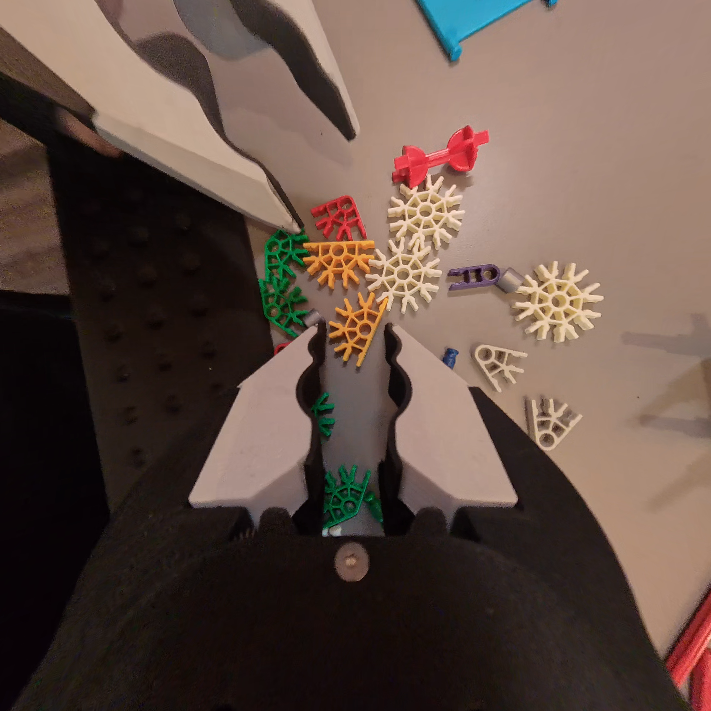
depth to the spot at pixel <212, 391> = 14.5 cm
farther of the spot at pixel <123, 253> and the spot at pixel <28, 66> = the spot at pixel <123, 253>
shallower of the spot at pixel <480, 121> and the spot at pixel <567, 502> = the spot at pixel <567, 502>
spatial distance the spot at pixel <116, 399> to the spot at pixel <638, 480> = 25.4 cm
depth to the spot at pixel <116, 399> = 15.0 cm
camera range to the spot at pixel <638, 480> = 13.8 cm
